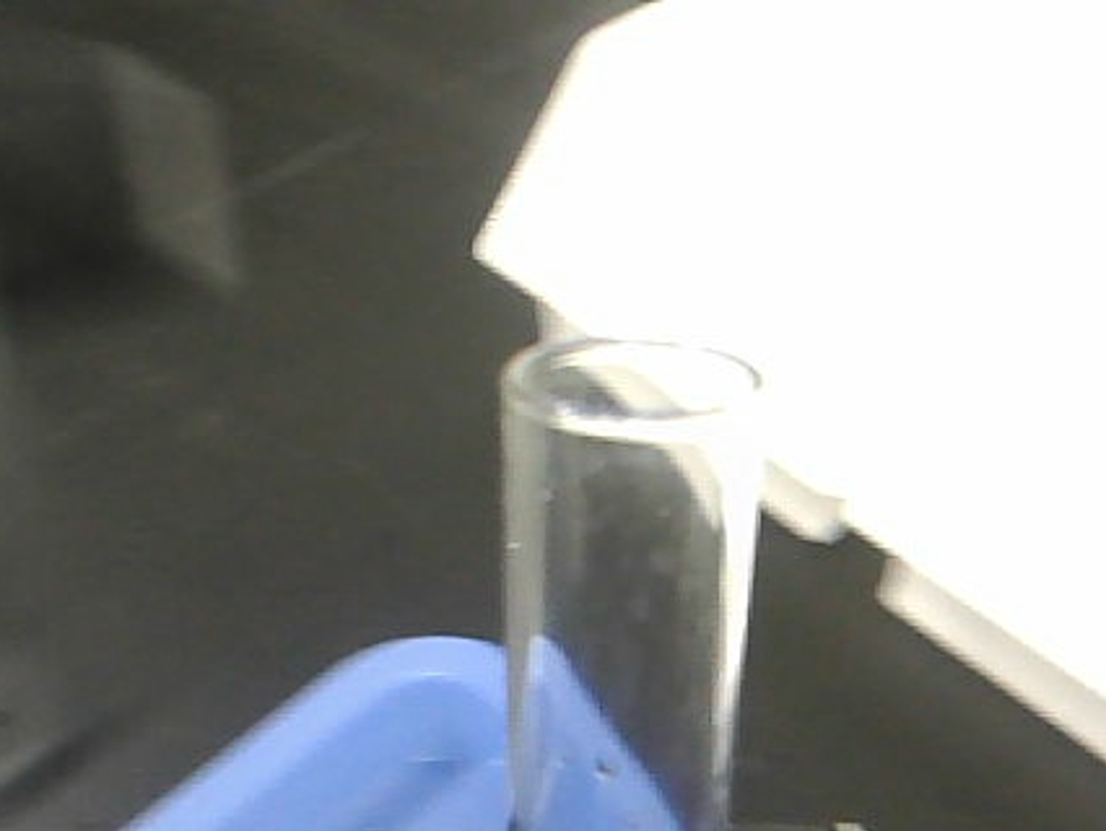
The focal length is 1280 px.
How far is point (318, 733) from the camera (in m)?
0.35
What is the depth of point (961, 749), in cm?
40.0
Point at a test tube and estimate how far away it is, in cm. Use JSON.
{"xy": [634, 460], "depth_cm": 9.0}
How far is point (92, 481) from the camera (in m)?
0.45
